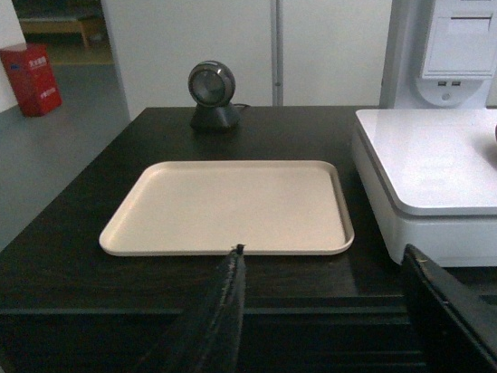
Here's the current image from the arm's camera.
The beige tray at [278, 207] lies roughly forty centimetres from the fingertips.
